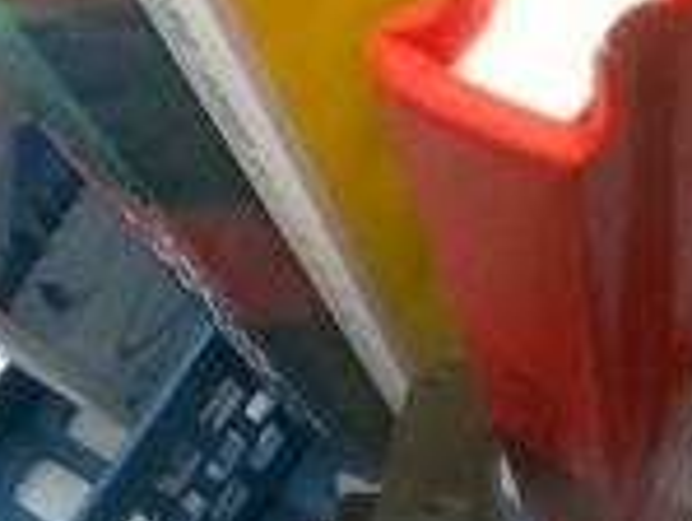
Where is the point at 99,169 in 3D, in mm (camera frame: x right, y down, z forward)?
(-33, -12, 148)

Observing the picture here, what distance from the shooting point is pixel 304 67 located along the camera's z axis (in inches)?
5.35

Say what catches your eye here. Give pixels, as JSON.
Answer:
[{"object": "red glossy-covered hardback book", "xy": [689, 160]}]

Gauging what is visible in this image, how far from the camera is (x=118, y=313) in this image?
10.11 inches

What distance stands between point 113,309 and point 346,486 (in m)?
0.083

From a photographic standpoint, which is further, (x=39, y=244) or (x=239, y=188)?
(x=39, y=244)

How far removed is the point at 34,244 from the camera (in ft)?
0.745

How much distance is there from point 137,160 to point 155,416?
88mm

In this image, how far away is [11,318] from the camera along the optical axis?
22.9 centimetres

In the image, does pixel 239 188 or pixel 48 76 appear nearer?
pixel 48 76

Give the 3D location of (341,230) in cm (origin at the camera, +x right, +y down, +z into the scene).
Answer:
(0.0, -0.4, 16.3)

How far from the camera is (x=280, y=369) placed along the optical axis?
8.15 inches

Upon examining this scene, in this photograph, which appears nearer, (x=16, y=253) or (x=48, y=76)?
(x=48, y=76)

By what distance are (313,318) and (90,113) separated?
7.9cm

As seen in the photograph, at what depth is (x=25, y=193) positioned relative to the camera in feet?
0.723

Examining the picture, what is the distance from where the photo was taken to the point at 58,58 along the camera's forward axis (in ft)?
0.409

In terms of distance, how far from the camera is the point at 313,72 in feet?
0.450
